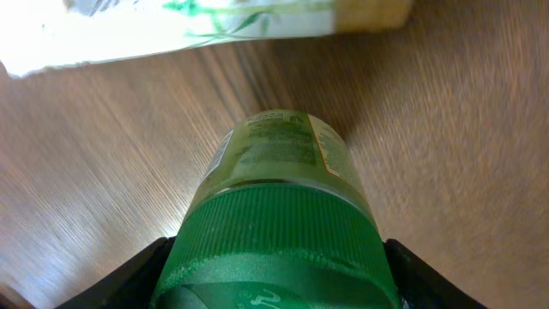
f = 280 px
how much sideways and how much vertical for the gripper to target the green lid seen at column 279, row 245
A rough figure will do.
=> right by 0 cm and up by 3 cm
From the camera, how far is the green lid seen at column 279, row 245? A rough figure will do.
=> 6 cm
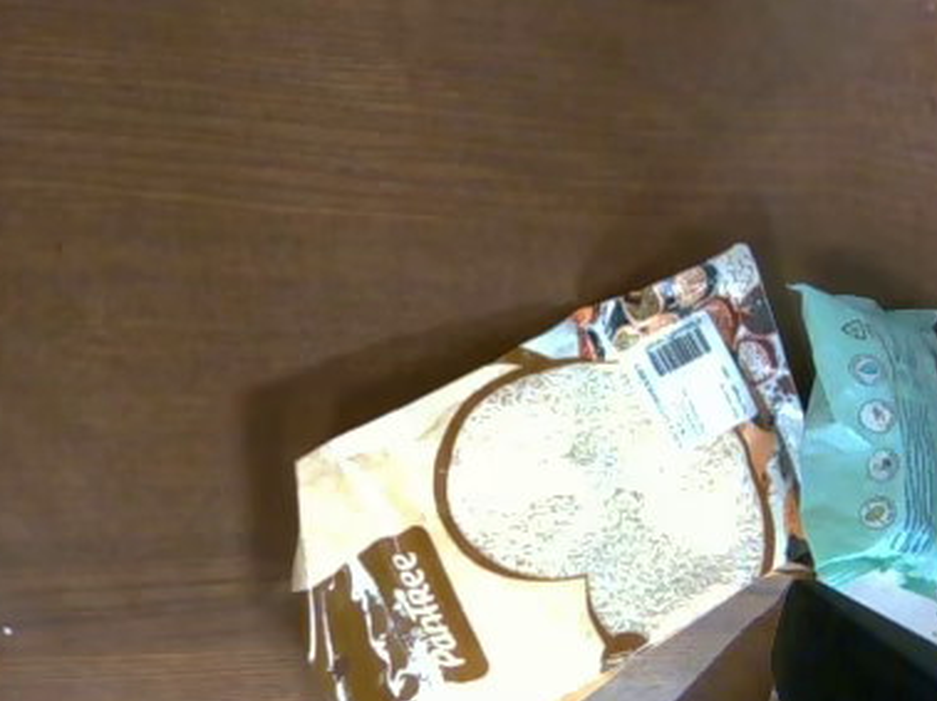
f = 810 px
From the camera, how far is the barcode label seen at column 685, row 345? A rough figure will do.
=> 33 cm
